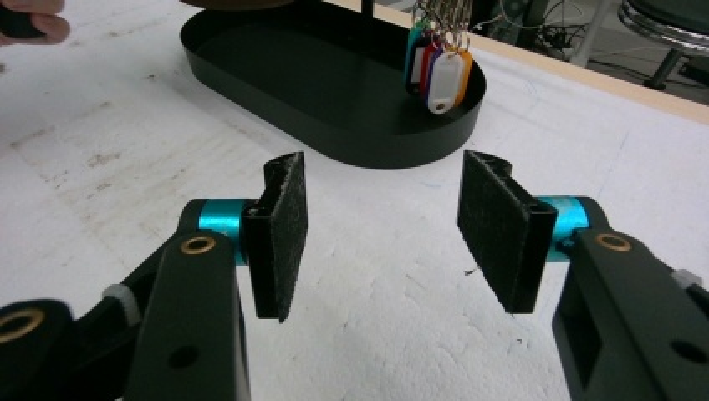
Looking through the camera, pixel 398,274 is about 8 inches away.
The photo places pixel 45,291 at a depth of 8 inches.
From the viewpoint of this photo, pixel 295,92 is 12 inches away.
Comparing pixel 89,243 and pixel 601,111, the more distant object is pixel 601,111.
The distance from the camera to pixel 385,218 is 9 inches.
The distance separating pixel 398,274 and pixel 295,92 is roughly 8 inches.
